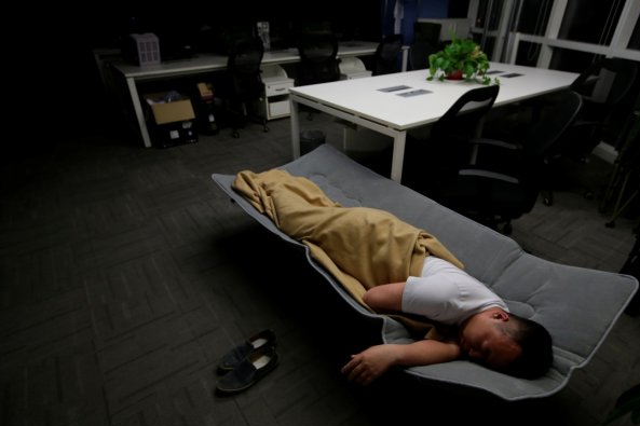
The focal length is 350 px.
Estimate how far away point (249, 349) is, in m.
1.534
